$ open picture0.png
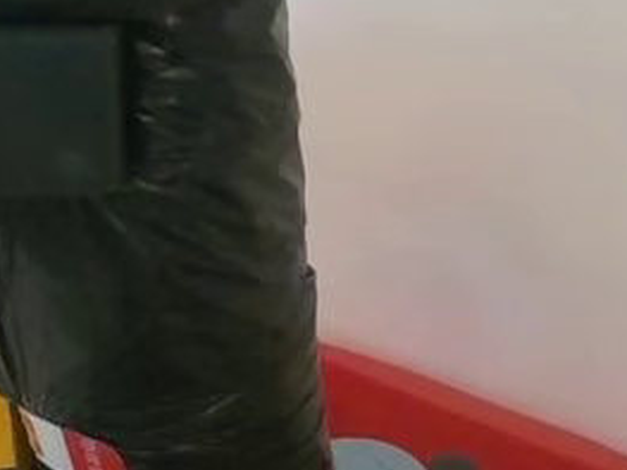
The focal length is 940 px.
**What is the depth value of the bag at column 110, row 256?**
11.0 centimeters

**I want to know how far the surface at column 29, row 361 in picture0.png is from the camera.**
12.2 centimeters

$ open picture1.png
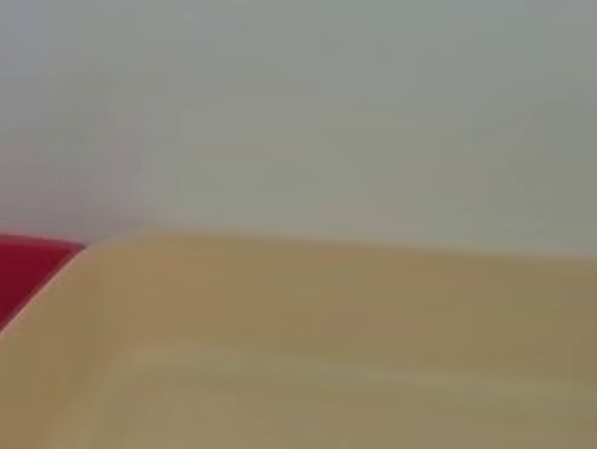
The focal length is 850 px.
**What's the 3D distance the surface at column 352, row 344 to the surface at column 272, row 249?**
6.6 centimeters

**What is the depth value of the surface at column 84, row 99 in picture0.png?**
9.9 centimeters

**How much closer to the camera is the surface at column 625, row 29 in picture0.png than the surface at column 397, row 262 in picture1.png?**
12.2 centimeters

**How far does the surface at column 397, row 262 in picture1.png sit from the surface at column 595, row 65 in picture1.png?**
12.8 centimeters

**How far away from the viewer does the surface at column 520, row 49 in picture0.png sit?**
34.9 centimeters

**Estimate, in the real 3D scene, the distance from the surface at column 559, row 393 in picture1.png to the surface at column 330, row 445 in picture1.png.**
11.8 centimeters

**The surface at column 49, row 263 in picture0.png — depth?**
11.2 centimeters

